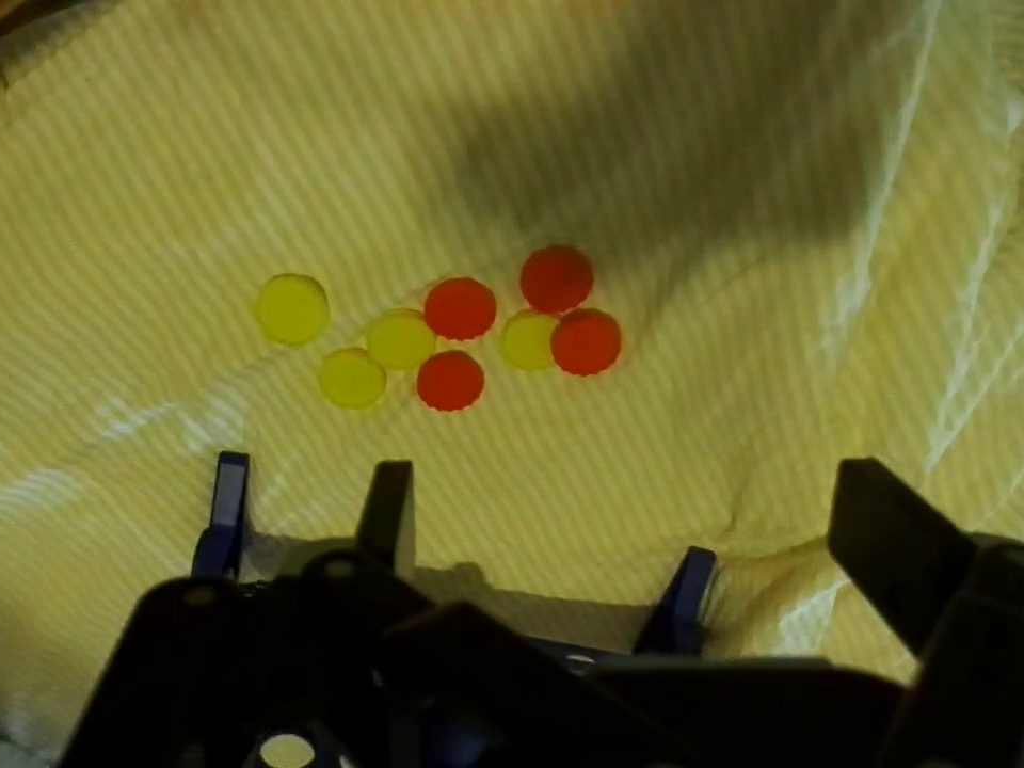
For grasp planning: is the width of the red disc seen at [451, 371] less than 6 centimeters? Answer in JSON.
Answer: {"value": true}
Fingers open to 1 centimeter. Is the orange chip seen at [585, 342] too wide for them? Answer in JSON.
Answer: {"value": true}
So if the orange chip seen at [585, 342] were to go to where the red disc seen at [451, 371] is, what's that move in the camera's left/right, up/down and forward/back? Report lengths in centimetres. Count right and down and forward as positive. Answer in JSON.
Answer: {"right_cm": -6.1, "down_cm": 1.3, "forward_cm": 1.2}
